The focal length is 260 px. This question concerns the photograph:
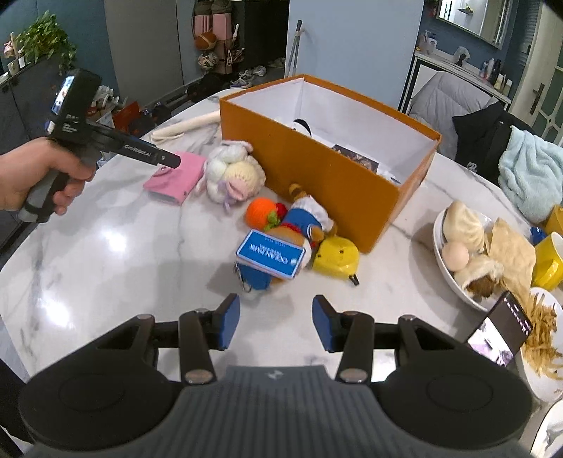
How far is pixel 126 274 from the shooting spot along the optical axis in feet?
0.976

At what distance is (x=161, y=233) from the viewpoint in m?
0.340

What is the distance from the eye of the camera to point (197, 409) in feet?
0.145

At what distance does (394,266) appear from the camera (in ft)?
1.064

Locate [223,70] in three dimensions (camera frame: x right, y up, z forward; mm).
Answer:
(-577, 1794, 2392)

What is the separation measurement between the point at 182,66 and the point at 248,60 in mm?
792

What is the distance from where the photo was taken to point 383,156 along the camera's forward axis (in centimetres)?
44.8

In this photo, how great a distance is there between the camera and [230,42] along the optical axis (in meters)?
2.204

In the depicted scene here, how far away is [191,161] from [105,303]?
0.846 ft

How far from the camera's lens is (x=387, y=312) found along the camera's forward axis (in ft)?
0.931

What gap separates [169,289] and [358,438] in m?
0.292

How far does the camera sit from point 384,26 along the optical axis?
118.4 cm

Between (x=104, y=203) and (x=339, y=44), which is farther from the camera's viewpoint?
(x=339, y=44)

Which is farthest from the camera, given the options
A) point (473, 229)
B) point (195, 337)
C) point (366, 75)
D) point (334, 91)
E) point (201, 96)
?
point (201, 96)

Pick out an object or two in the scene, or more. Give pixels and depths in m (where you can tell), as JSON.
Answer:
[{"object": "blue card box", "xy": [269, 259], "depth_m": 0.246}, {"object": "white knitted bunny", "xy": [234, 174], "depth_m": 0.330}, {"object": "blue-clothed plush", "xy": [299, 222], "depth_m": 0.291}, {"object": "phone", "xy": [500, 329]}, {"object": "orange knitted fruit", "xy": [260, 213], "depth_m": 0.324}, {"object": "yellow tape measure", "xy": [336, 259], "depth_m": 0.305}]

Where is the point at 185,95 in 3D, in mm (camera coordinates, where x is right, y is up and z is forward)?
(-888, 1380, 2196)

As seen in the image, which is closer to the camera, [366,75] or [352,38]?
[352,38]

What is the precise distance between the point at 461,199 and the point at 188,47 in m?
2.778
